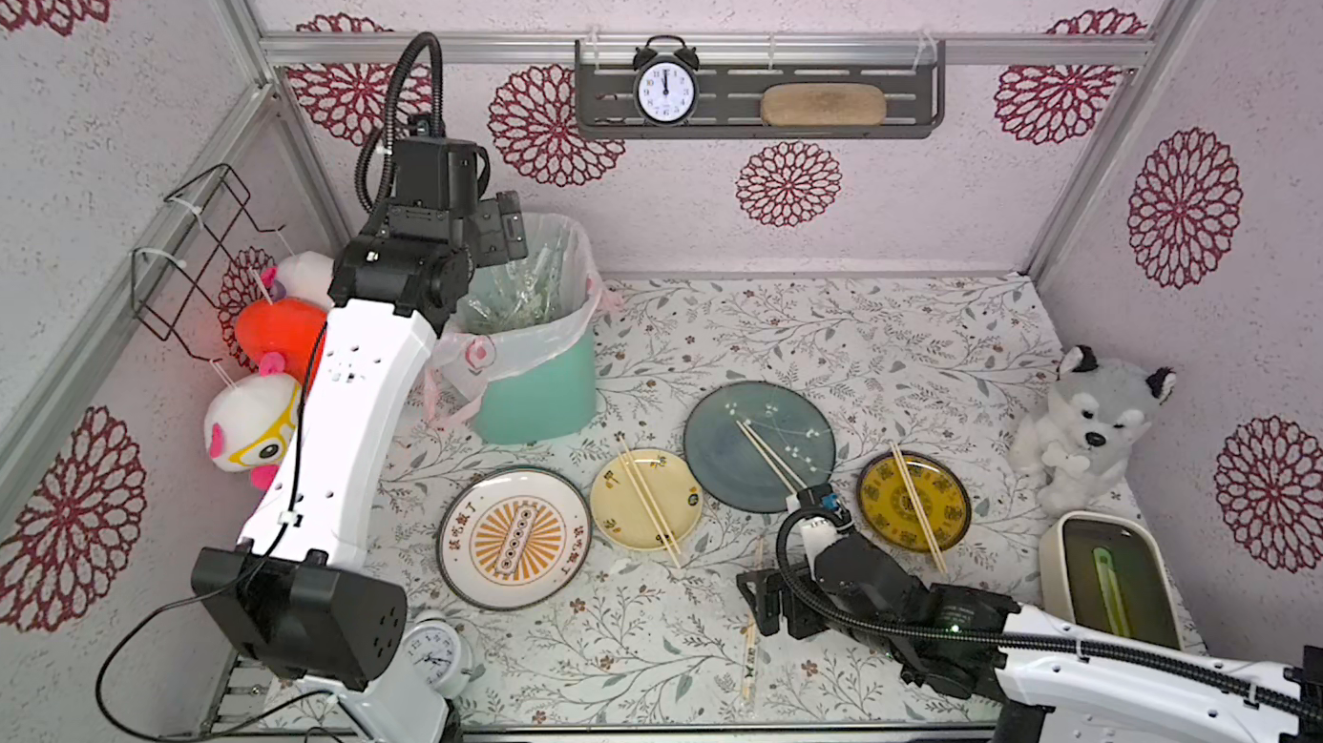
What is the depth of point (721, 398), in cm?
106.1
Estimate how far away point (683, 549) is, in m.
0.912
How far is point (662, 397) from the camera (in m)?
1.085
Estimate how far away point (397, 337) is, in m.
0.490
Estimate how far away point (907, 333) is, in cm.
116.2
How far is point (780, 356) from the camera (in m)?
1.133
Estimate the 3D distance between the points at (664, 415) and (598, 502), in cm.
17.0
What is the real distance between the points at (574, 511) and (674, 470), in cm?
14.5
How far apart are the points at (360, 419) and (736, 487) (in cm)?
59.9
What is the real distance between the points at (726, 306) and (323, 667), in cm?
84.9
